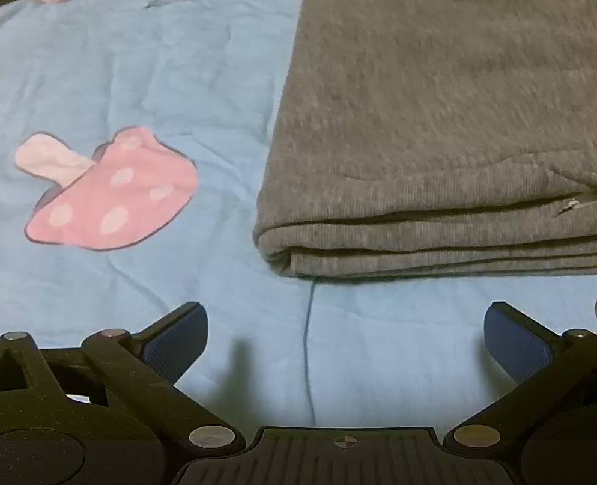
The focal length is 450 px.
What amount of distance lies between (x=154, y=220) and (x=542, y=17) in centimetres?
27.1

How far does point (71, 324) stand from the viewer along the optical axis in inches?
7.76

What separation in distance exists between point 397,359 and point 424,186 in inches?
2.88

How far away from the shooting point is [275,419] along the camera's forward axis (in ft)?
0.556

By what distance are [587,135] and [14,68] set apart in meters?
0.480

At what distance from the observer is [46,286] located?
0.209m

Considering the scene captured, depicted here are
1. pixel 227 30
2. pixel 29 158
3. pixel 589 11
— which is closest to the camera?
pixel 589 11

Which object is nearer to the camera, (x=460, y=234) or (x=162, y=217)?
(x=460, y=234)

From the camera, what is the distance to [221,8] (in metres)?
0.368

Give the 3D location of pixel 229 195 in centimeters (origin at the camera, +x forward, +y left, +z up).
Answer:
(23.6, 3.7, 2.5)

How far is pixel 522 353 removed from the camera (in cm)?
10.8

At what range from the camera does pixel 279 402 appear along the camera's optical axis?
17.3 cm

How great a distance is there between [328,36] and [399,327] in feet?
0.548

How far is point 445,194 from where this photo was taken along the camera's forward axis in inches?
6.80

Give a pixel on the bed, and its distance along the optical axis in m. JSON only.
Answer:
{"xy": [72, 53], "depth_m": 0.352}

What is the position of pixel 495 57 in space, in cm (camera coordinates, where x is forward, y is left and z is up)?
(22.8, -11.6, 10.8)

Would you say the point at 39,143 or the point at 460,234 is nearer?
the point at 460,234

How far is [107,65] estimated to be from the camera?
328 millimetres
